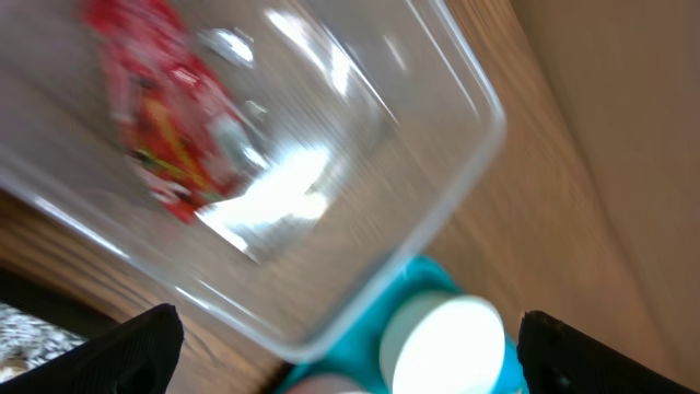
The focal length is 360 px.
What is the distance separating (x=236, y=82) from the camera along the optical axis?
0.24 metres

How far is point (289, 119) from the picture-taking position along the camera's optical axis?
0.26 m

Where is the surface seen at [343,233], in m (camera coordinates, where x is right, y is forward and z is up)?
(-0.006, 0.292, -0.029)

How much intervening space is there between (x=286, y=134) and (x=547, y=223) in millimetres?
310

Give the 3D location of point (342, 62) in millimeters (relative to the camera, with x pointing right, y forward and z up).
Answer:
(-6, 264, 100)

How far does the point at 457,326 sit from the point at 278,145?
0.21 meters

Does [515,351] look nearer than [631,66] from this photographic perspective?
No

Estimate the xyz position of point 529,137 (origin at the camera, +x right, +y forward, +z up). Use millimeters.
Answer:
(181, 359, 61)

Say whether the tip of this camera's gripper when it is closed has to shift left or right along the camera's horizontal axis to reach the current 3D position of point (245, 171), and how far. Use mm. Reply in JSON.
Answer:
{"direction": "left", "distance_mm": 73}

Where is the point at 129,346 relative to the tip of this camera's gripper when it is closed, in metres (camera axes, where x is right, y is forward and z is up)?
(-0.045, -0.022, 0.003)

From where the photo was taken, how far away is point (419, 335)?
0.28 m

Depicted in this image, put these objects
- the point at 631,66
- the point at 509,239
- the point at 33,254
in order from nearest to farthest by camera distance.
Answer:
the point at 33,254, the point at 631,66, the point at 509,239

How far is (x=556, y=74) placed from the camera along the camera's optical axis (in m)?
0.34

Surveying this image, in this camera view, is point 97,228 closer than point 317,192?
Yes

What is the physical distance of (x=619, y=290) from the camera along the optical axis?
484 mm

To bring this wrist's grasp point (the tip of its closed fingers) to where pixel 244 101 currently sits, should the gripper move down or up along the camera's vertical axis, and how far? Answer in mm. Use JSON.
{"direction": "up", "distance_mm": 99}

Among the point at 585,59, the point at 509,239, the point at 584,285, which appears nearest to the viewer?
the point at 585,59

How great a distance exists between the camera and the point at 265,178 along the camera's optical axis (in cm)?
25.7

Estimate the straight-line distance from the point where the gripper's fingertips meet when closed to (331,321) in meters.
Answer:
0.22

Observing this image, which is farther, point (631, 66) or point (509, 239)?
point (509, 239)

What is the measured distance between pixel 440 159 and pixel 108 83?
0.25m

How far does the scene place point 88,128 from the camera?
0.679 ft

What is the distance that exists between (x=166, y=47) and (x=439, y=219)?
251 mm

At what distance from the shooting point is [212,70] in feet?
0.75

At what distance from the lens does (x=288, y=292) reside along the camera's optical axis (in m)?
0.28

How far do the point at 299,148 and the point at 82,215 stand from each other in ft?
0.47

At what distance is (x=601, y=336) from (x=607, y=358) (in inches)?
21.39
